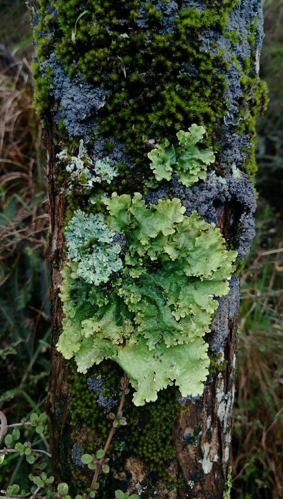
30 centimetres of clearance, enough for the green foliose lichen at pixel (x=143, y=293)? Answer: Yes
